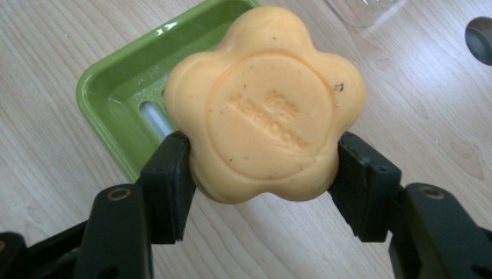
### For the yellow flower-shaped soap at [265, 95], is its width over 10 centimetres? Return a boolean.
False

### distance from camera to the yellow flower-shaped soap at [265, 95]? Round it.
~7 centimetres.

